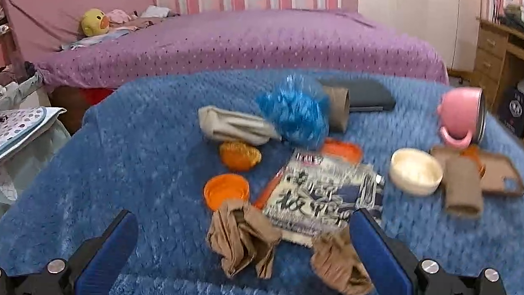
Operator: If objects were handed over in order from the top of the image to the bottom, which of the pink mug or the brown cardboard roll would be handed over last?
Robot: The brown cardboard roll.
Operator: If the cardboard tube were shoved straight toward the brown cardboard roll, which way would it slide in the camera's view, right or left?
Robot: Right.
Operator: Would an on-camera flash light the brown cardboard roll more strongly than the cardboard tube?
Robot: Yes.
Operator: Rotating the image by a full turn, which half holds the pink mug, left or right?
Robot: Right.
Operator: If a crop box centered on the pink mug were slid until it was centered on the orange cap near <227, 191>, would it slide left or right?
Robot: Left.
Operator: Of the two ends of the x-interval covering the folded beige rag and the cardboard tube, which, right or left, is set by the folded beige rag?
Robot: Left.
